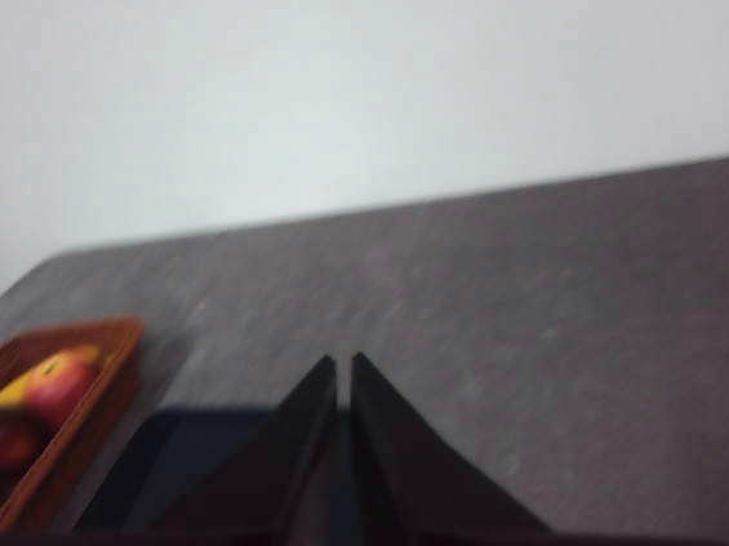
- Is the black tray at (x=196, y=456) located at the right of the gripper, in this picture? Yes or no?
- No
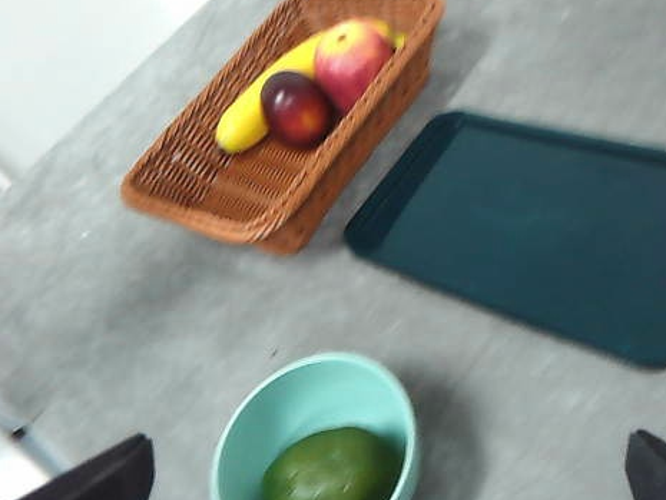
- Is the avocado located at the right of the gripper, in this picture? Yes or no?
- No
